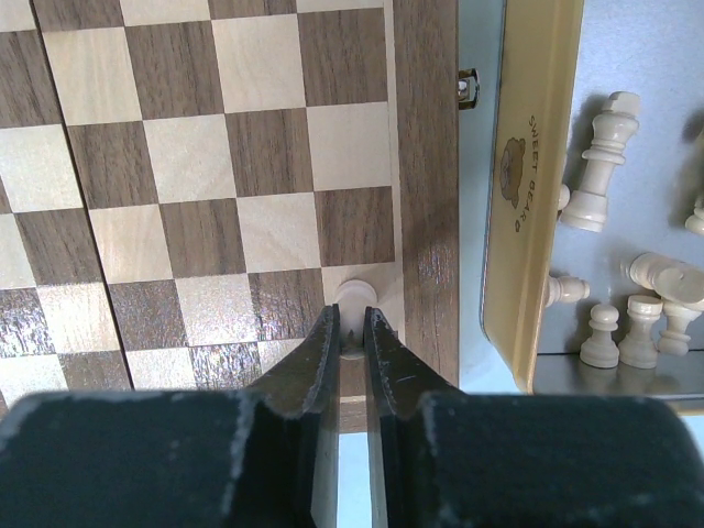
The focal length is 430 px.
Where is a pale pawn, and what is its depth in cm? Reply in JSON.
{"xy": [600, 351], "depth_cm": 19.5}
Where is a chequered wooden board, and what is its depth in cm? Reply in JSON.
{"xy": [213, 186], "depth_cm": 16.2}
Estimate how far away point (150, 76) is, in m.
0.15
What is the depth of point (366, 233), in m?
0.17
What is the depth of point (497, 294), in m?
0.18
